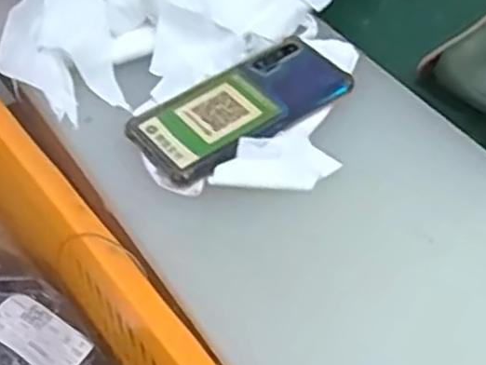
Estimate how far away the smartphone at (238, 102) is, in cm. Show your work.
Edge pixels: (146, 157), (333, 63)
Real span across the line of sight ≈ 15.3 cm
Span in pixels = √((333 - 146)² + (157 - 63)²) = 209 px
Focal length ≈ 710 px
Distance = focal length · real span / span in pixels = 710 · 15.3 / 209 = 52.0 cm
